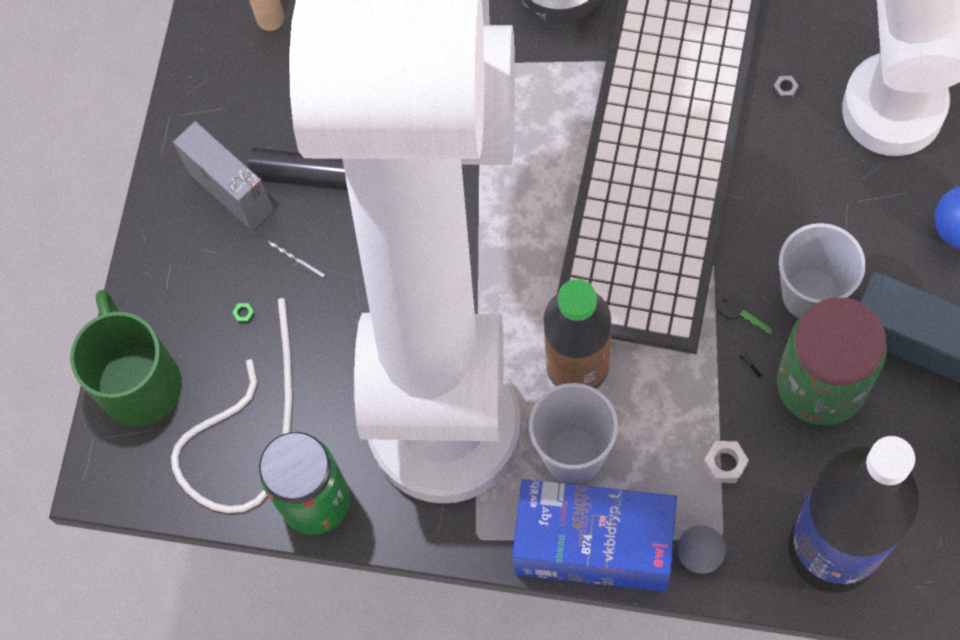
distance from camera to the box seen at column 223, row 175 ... 1.57 m.
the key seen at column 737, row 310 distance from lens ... 1.58 m.
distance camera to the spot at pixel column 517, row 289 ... 1.59 m.
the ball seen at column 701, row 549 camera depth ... 1.47 m.
